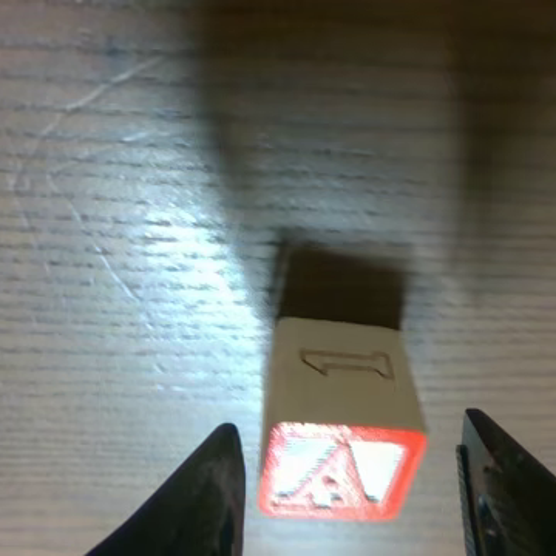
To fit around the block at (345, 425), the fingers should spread 3 cm.
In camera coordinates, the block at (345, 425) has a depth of 9 cm.
